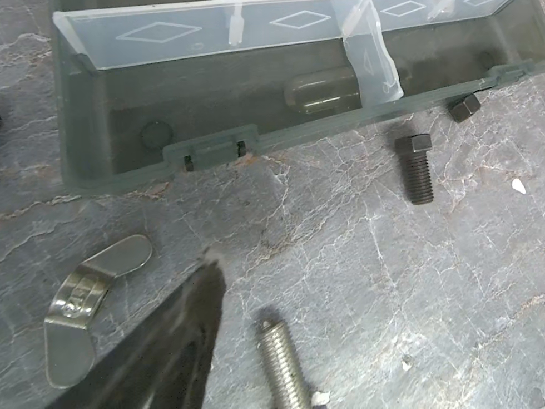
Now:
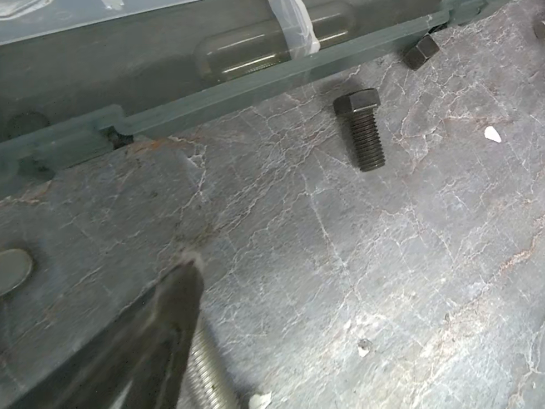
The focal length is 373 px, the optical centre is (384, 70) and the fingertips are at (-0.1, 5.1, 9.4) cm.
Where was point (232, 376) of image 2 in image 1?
[302, 371]
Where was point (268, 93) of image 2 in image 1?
[348, 128]
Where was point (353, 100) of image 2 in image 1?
[414, 143]
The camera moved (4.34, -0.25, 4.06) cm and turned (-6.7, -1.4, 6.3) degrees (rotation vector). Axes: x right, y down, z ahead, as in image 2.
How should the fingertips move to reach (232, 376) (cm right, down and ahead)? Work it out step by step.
In image 1: (302, 371)
Lens distortion: small
With the camera's turn undone = (302, 371) rotated by (6.7, 1.4, -6.3) degrees = (346, 310)
Parallax in x = 346 - 232 = 114 px
Pixels from centre = 346 - 384 = -38 px
Depth = (focal length * move right - pixels from centre * move ahead) / parallax = (373 * 4.34 - (-38) * 4.06) / 114 = (1618.82 - (-154.28)) / 114 = 1773.1 / 114 = 15.6 cm
Right of the camera ≈ -6.4 cm
Down from the camera ≈ 12.0 cm
Offset = (right, down, depth) - fingertips = (-6.4, 12.0, 15.6) - (-0.1, 5.1, 9.4) = (-6.3, 6.9, 6.2) cm
If I closed now, would that point be between the fingertips? no
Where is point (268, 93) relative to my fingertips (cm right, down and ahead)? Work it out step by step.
In image 1: (348, 128)
Lens distortion: small
With the camera's turn undone = (348, 128) rotated by (6.7, 1.4, -6.3) degrees = (362, 87)
Parallax in x = 362 - 268 = 94 px
Pixels from centre = 362 - 384 = -22 px
Depth = (focal length * move right - pixels from centre * move ahead) / parallax = (373 * 4.34 - (-22) * 4.06) / 94 = (1618.82 - (-89.32)) / 94 = 1708.14 / 94 = 18.2 cm
Right of the camera = (x - centre x) * depth / focal length = (268 - 384) * 18.2 / 373 = -5.7 cm
Down from the camera = (y - centre y) * depth / focal length = (93 - 70) * 18.2 / 373 = 1.1 cm
Offset = (right, down, depth) - fingertips = (-5.7, 1.1, 18.2) - (-0.1, 5.1, 9.4) = (-5.6, -4.0, 8.8) cm
If I closed now, would that point be between the fingertips? no
